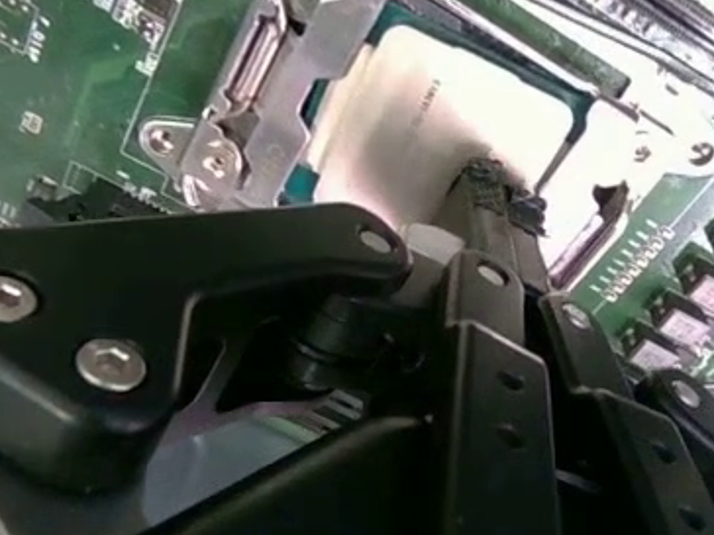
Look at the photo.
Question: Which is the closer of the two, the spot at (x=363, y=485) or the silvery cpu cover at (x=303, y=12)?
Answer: The spot at (x=363, y=485) is closer to the camera.

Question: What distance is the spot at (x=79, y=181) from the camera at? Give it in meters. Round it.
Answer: Somewhere near 0.17 meters.

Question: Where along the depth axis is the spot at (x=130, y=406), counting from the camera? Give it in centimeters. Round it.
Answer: It's about 7 centimeters away.

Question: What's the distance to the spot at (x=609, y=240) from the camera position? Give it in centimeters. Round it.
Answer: The camera is 15 centimeters from the spot at (x=609, y=240).

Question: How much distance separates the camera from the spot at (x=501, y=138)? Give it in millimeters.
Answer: Approximately 145 millimeters.

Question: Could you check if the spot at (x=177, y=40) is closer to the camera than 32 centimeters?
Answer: yes

